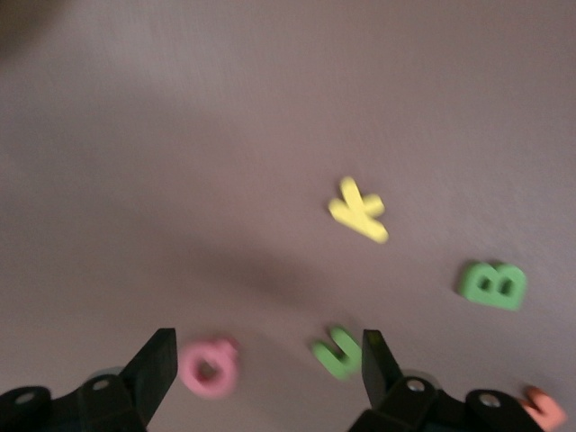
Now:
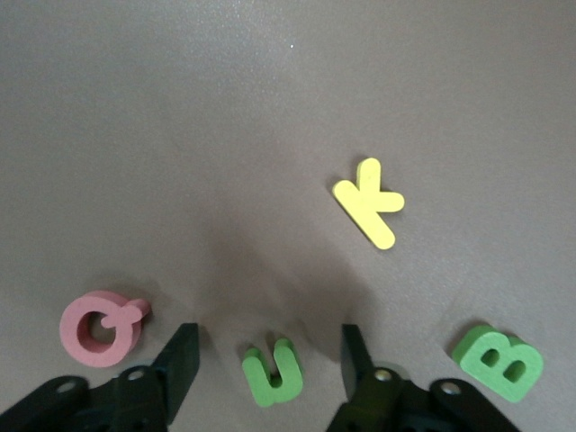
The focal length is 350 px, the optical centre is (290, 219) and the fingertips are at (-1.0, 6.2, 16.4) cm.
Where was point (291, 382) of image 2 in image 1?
[355, 357]
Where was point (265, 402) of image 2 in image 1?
[342, 375]
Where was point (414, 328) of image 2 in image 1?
[426, 285]
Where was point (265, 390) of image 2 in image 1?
[338, 367]
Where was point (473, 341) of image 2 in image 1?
[470, 277]
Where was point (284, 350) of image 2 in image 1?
[340, 334]
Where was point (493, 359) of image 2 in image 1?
[488, 285]
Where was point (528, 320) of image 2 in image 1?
[504, 247]
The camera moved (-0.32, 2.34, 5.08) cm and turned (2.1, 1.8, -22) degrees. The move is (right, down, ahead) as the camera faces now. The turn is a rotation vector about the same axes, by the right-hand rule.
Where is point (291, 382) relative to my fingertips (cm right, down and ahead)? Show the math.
In image 1: (355, 357)
Lens distortion: small
Without the rotation = (355, 357) rotated by (-2.1, -1.8, 22) degrees = (285, 384)
Disparity in x = 285 - 291 = -6 px, too small to triangulate
Depth by eye ≈ 14.8 cm
Right of the camera = (x - centre x) · depth / focal length = (291 - 290) · 14.8 / 350 = 0.0 cm
Down from the camera = (y - centre y) · depth / focal length = (382 - 219) · 14.8 / 350 = 6.9 cm
From the fingertips = (right, down, depth) - fingertips = (0.0, 6.9, 14.8) - (-1.0, 6.2, 16.4) = (1.0, 0.7, -1.6) cm
Would the fingertips close on that exact spot? yes
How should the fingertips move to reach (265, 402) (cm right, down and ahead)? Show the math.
In image 1: (342, 375)
Lens distortion: small
Without the rotation = (342, 375) rotated by (-2.1, -1.8, 22) degrees = (266, 396)
Disparity in y = 396 - 402 = -6 px, too small to triangulate
Depth by eye ≈ 15.0 cm
Right of the camera = (x - centre x) · depth / focal length = (265 - 290) · 15.0 / 350 = -1.1 cm
Down from the camera = (y - centre y) · depth / focal length = (402 - 219) · 15.0 / 350 = 7.8 cm
From the fingertips = (right, down, depth) - fingertips = (-1.1, 7.8, 15.0) - (-1.0, 6.2, 16.4) = (-0.1, 1.6, -1.4) cm
Would the fingertips close on that exact spot? maybe
